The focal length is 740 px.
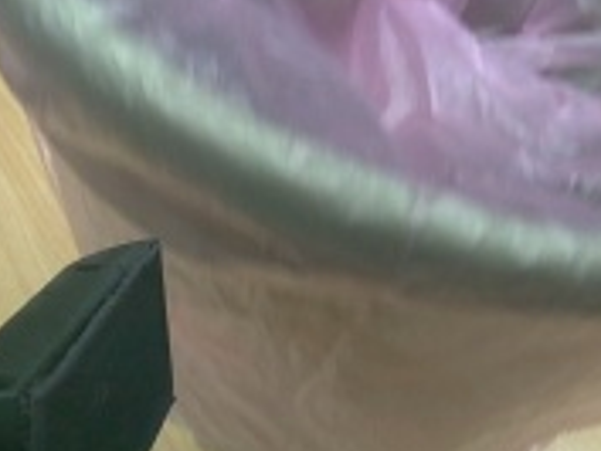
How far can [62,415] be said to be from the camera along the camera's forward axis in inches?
2.71

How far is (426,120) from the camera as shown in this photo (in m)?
0.17

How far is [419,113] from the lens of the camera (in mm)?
176

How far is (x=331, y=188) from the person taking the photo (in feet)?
0.34

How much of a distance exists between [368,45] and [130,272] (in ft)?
0.41

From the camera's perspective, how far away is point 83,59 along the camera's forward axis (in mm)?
108

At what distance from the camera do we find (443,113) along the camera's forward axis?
0.573 feet

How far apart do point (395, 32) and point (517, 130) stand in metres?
0.04

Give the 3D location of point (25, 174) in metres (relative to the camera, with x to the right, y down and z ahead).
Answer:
(-0.111, -0.021, 0.315)

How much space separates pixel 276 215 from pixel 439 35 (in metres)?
0.10

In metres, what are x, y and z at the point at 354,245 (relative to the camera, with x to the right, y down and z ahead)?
(0.008, 0.003, 0.104)

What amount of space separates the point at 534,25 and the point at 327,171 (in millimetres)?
147

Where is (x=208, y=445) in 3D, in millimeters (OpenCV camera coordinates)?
(-30, 75, 255)

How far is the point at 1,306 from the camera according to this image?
283mm

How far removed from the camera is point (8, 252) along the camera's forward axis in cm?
29.4

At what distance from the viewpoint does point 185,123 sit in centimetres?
10.5

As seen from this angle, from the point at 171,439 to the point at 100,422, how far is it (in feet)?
0.65
